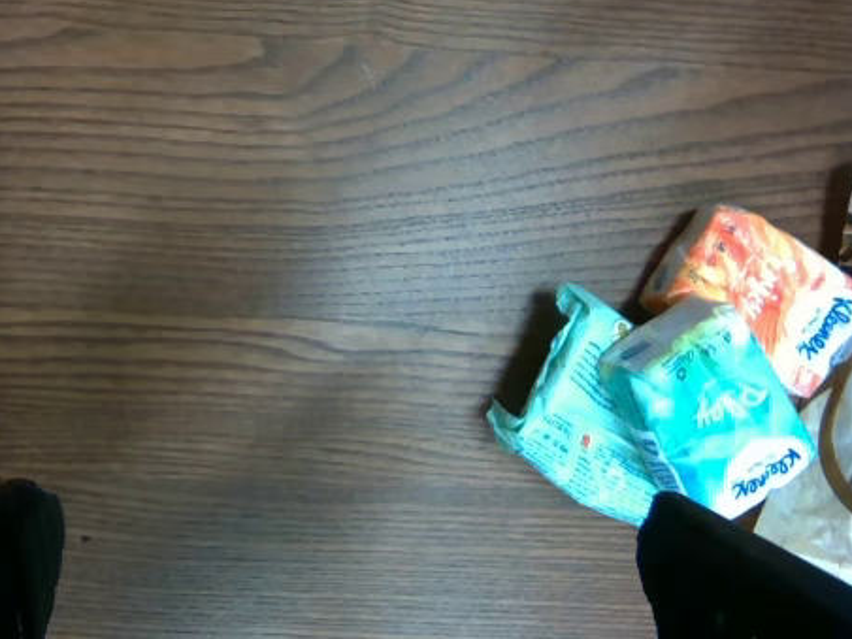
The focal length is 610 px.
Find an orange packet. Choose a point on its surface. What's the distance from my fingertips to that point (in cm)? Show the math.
Where the fingertips would meet: at (339, 518), depth: about 9.5 cm
Orange packet: at (739, 262), depth: about 25.1 cm
Ahead = object depth - fingertip depth = 25.1 - 9.5 = 15.6 cm
Right of the fingertips: about 16.4 cm
Down from the fingertips: about -5.0 cm
Straight-line distance = sqrt(ahead^2 + right^2 + down^2) = sqrt(15.6^2 + 16.4^2 + (-5.0)^2) = 23.2 cm
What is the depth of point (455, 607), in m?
0.272
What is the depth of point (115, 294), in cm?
26.4
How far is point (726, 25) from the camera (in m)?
0.276
